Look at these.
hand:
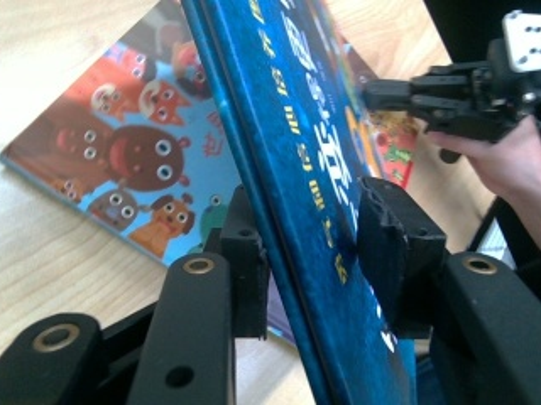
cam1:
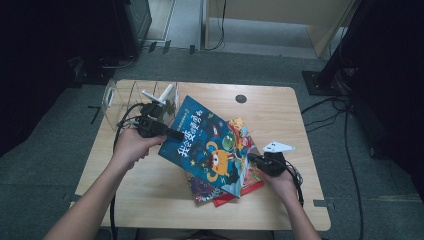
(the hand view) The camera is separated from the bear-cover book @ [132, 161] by 22.0 cm.
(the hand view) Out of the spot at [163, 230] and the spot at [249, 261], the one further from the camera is the spot at [163, 230].
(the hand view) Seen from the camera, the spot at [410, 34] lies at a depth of 44.8 cm.
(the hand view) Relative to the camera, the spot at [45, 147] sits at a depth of 19.6 cm.
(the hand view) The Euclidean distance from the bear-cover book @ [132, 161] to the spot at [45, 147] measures 4.5 cm.
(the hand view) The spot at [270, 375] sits 27.0 cm from the camera.
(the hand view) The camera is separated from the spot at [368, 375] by 9.2 cm.
